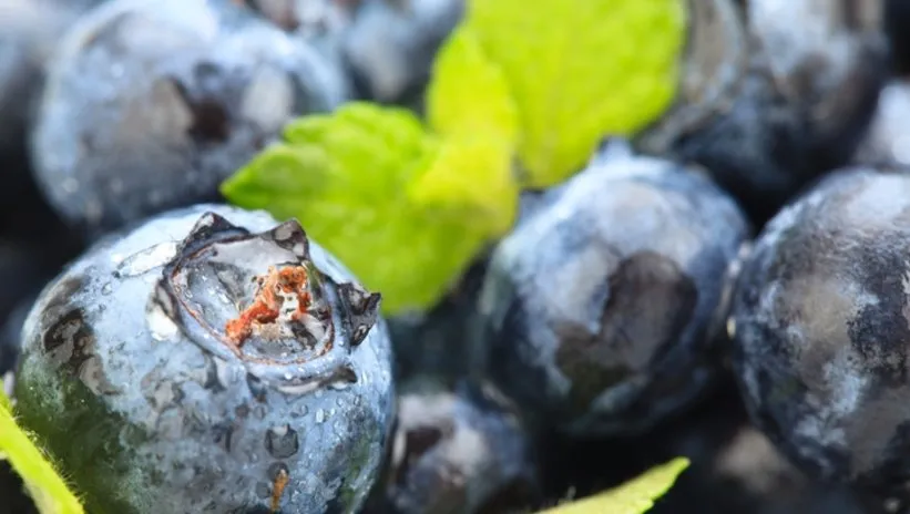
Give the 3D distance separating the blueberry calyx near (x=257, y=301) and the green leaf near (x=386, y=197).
2.0 centimetres
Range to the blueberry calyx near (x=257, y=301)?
6.1 centimetres
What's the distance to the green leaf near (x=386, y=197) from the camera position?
8.0 centimetres
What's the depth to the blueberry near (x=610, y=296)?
7.3 centimetres
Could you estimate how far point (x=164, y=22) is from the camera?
7.9 centimetres
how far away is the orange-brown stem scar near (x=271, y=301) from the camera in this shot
6.1 centimetres
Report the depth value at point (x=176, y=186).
7.8 centimetres
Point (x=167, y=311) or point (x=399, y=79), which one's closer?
Point (x=167, y=311)
